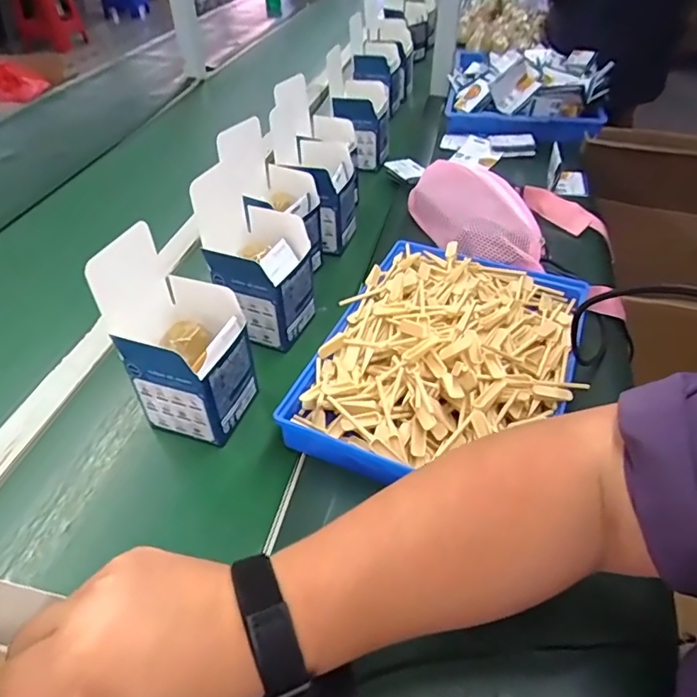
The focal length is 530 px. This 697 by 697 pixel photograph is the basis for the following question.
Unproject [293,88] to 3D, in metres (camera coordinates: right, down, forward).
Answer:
(-0.075, -0.355, 0.725)

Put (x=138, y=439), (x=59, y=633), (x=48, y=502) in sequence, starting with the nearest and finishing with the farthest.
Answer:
1. (x=59, y=633)
2. (x=48, y=502)
3. (x=138, y=439)

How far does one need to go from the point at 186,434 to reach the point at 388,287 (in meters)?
0.262

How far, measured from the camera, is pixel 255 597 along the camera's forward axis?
0.882ft

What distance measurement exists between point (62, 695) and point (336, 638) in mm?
126

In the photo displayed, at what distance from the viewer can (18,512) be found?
45.4 centimetres

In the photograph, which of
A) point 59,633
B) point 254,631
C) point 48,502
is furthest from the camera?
point 48,502

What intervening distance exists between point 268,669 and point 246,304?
37.9 centimetres

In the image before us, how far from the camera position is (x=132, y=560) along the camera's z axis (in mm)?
264

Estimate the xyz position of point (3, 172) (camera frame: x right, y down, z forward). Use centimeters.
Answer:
(-59.6, -30.5, 91.9)

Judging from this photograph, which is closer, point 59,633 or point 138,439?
point 59,633

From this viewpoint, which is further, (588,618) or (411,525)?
(588,618)

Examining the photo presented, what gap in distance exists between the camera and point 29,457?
495 millimetres

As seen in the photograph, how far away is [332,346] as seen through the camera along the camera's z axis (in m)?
0.531

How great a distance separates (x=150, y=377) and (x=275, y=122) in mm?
370

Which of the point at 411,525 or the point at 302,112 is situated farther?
the point at 302,112

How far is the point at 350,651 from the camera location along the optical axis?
277mm

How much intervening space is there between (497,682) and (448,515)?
0.152 meters

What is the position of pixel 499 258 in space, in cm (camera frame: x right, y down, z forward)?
(18.2, -10.8, 63.9)

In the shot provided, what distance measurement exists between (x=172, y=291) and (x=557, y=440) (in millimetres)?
363

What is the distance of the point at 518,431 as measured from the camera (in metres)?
0.314

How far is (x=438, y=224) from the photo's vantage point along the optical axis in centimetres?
74.0

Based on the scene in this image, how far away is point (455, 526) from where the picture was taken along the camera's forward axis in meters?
0.292
